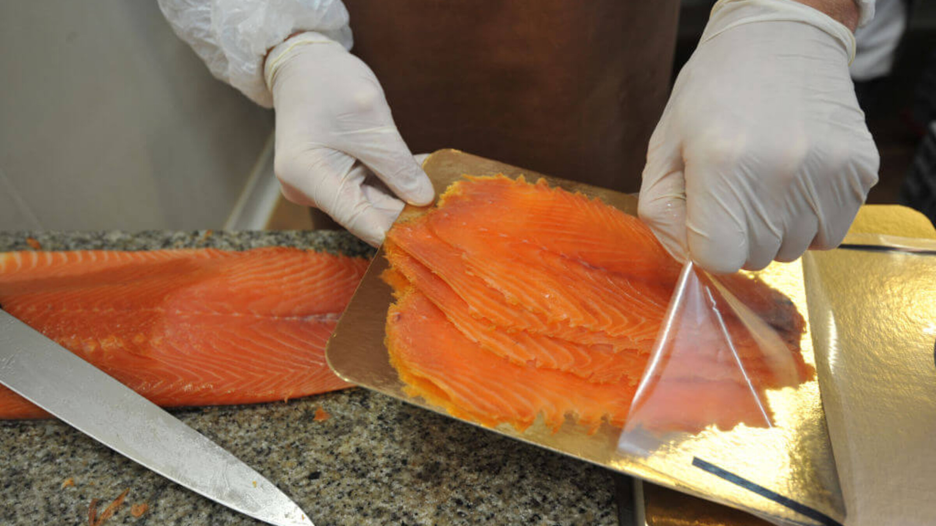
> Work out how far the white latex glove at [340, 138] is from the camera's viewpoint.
about 47.4 cm
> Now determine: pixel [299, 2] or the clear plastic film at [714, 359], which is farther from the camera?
pixel [299, 2]
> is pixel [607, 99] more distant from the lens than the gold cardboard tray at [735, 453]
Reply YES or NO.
YES
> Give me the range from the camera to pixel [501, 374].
about 38.4 cm
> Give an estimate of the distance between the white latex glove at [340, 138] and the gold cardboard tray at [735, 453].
about 29.5 cm
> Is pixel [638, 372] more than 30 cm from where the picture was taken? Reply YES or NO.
YES
